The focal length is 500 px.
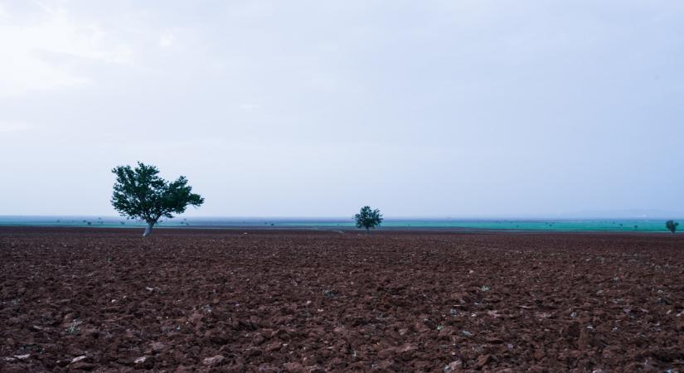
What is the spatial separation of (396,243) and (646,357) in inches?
1496

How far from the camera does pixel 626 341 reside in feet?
35.3

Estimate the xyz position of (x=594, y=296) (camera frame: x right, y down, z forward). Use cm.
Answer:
(800, 349, 1591)

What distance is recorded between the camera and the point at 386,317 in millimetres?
12977

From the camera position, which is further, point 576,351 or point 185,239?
point 185,239

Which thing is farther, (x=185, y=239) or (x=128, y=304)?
(x=185, y=239)

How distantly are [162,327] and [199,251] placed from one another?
70.7ft

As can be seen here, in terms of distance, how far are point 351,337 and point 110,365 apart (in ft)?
15.8

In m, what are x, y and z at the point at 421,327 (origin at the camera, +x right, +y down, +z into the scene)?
(1.88, 3.33, 11.82)

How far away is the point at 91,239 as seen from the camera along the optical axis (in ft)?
165

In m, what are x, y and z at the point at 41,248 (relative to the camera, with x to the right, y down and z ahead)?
(-20.37, 4.19, 34.03)

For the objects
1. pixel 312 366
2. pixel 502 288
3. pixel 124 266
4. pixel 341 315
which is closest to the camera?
pixel 312 366

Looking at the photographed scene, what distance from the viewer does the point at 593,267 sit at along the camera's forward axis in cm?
2472

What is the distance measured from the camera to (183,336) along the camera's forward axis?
11.2 metres

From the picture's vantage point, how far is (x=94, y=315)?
12758 millimetres

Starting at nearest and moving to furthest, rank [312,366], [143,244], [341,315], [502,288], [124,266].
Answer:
1. [312,366]
2. [341,315]
3. [502,288]
4. [124,266]
5. [143,244]

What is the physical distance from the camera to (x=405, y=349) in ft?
33.3

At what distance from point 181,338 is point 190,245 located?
97.6 feet

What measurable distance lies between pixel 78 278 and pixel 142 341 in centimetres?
975

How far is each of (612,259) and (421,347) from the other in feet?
82.3

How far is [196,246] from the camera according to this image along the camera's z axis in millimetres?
38469

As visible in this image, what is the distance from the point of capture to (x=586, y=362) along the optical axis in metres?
9.23
